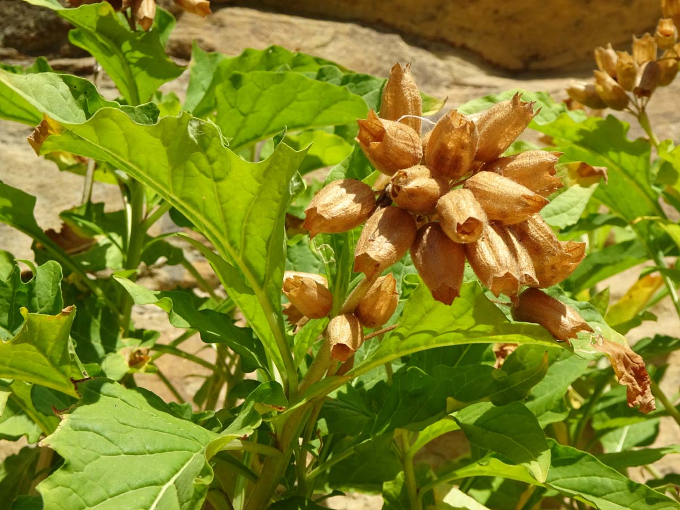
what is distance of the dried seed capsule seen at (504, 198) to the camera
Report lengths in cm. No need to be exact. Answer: ~27 centimetres
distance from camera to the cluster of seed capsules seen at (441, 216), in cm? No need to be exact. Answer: ~27 centimetres
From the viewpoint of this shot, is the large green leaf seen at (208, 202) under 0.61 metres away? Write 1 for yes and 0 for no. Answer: 1
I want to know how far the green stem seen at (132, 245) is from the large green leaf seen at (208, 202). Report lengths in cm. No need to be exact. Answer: ~14 centimetres
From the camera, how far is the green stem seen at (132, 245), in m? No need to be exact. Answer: ~0.42 metres
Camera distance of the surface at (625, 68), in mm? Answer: ~459 millimetres
